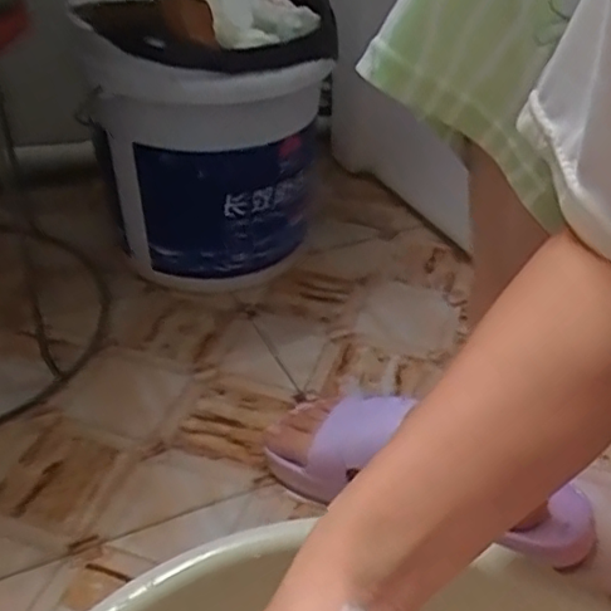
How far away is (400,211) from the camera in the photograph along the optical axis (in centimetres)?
97.7

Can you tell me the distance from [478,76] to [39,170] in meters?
0.725

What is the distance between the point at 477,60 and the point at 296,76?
1.065 ft

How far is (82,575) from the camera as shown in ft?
1.694

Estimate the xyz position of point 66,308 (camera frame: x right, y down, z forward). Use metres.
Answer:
(-0.250, 0.004, 0.763)

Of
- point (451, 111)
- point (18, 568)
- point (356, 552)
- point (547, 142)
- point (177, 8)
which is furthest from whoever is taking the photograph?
point (177, 8)

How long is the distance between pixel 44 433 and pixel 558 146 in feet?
1.573

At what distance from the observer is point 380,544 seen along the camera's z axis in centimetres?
27.9

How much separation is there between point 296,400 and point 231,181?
0.220 metres

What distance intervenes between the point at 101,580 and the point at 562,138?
16.63 inches

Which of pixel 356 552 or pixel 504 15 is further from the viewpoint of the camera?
pixel 504 15

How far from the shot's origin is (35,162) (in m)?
0.955

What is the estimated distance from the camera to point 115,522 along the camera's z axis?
1.826 feet

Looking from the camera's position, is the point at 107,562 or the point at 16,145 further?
the point at 16,145

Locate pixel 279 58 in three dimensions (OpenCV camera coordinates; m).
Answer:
(-0.023, -0.220, 0.665)

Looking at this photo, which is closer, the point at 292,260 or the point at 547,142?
the point at 547,142

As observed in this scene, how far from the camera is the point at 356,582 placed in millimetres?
267

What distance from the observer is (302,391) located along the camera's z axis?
690 millimetres

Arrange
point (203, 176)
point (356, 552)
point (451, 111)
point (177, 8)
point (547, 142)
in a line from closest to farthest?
point (356, 552) → point (547, 142) → point (451, 111) → point (177, 8) → point (203, 176)

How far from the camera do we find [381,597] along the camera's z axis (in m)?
0.272

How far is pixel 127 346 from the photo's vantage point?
73.5 centimetres

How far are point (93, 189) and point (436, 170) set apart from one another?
45.6 centimetres

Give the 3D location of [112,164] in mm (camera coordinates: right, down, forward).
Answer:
(-189, -138, 724)
